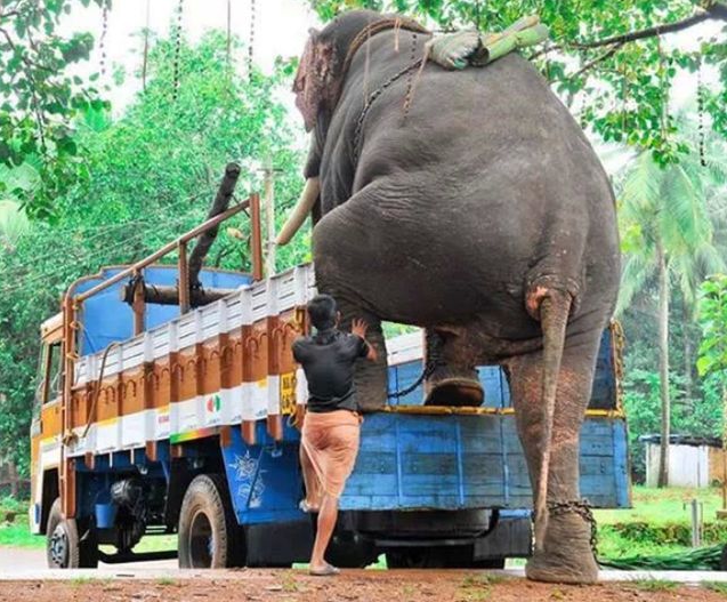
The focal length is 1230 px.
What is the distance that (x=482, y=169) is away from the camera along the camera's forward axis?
6176mm

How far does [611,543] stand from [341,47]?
39.3 ft

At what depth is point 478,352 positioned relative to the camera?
6524mm

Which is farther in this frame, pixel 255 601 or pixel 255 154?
pixel 255 154

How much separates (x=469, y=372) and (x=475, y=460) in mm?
512

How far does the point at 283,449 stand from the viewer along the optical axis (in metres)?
7.55

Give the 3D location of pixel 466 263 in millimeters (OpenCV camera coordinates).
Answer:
(512, -188, 6133)

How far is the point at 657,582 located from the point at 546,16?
224 inches

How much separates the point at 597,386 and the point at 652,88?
15.1 ft

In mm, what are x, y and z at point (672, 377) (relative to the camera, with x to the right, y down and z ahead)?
(9393, 2322, 37348)

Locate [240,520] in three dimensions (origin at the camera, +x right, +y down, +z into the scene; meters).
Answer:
(-0.76, 1.34, 7.53)

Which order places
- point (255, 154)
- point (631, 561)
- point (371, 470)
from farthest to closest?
1. point (255, 154)
2. point (631, 561)
3. point (371, 470)

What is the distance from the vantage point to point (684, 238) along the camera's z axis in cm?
2950

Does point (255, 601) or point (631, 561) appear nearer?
point (255, 601)

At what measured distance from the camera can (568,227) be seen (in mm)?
6168

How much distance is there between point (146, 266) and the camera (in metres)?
11.5

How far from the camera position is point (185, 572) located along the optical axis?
692 cm

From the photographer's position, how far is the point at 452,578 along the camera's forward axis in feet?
21.1

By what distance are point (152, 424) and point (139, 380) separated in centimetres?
45

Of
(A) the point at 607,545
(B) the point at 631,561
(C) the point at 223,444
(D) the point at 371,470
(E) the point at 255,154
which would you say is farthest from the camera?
(E) the point at 255,154

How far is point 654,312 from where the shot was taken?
38848 mm

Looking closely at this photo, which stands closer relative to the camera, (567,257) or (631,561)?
(567,257)

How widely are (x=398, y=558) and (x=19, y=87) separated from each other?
416 centimetres
